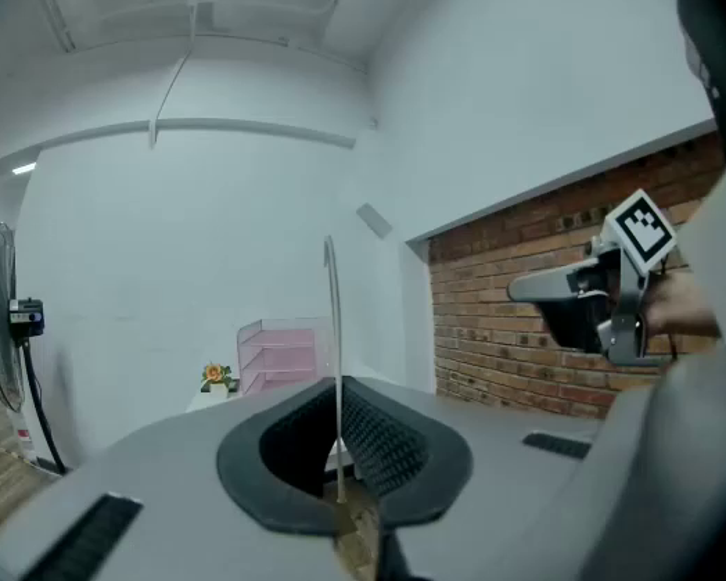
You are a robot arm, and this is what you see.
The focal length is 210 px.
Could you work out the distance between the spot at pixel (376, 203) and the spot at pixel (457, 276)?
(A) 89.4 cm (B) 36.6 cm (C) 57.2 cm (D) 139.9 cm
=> C
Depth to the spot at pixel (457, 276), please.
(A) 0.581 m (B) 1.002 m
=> B
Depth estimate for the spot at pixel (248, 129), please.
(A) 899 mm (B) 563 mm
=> A
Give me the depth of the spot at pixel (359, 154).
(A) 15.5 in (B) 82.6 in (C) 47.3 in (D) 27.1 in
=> C
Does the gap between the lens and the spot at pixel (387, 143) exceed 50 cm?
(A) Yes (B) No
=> A
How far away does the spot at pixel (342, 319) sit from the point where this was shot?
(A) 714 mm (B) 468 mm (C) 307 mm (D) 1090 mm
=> D
